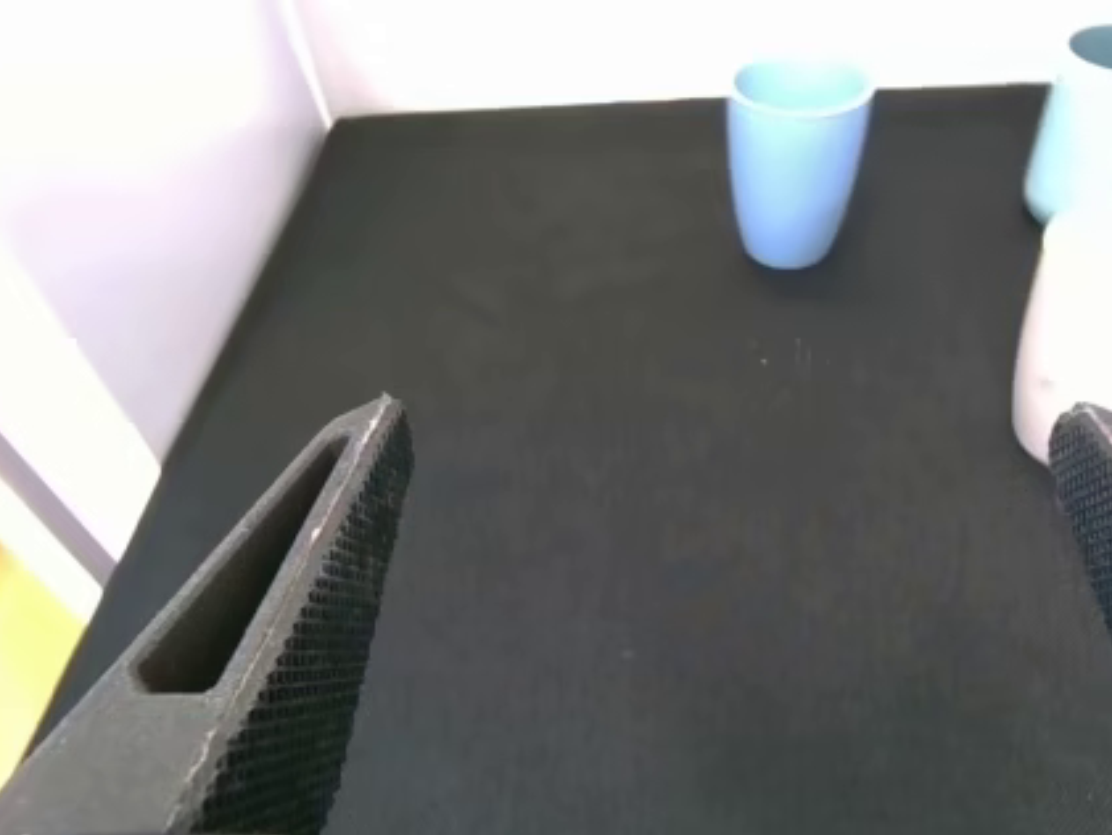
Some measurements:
Question: I'm about to grab the blue cup at (788,120). How wide is it? [millimeters] Leave out the unit.
Answer: 69

Question: Work out how long the blue cup at (788,120) is. [millimeters] Leave out the unit.
Answer: 113

